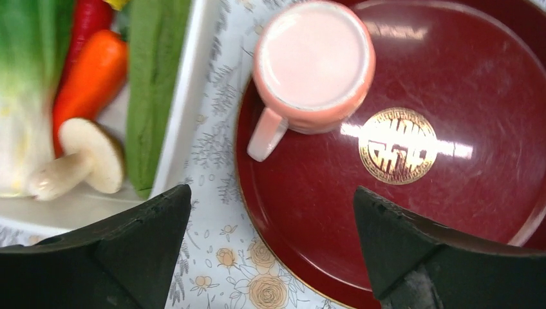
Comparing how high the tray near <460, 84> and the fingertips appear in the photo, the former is higher.
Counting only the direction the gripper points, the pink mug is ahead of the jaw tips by 7.8 centimetres.
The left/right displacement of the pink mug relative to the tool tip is 2.8 centimetres to the right.
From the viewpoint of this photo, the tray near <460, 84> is 25.1 centimetres away.
